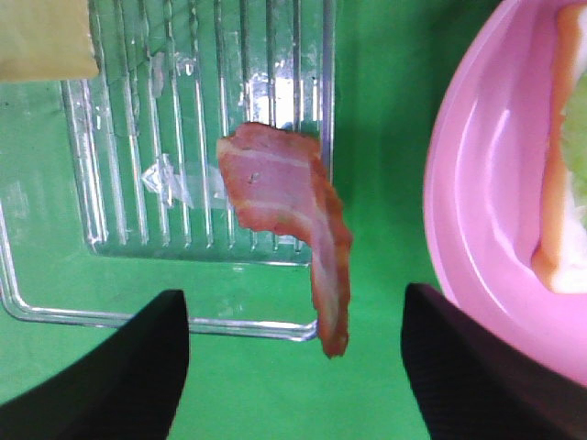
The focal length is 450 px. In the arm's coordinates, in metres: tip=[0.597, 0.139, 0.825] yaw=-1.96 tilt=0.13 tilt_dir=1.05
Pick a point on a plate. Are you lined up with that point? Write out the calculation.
Plate: pixel (490, 137)
Going straight down, the gripper lands at: (312, 215)
Offset right in the image ≈ 0.070 m
Offset up in the image ≈ 0.035 m
Image right, in the arm's axes = (cos(yaw), sin(yaw)) = (cos(-1.96), sin(-1.96)) = (-0.379, -0.925)
Image up, in the arm's axes = (-sin(yaw), cos(yaw)) = (0.925, -0.379)
Move = offset right · image right + offset up · image up = 0.070 · (-0.379, -0.925) + 0.035 · (0.925, -0.379) = (0.006, -0.078) m
Goal = tip + move = (0.597, 0.139) + (0.006, -0.078) = (0.603, 0.061) m
Distance to move = √(0.006² + (-0.078)²) = 0.078 m
Lined up (within 0.02 m)? 0.078 ≥ 0.02, so no
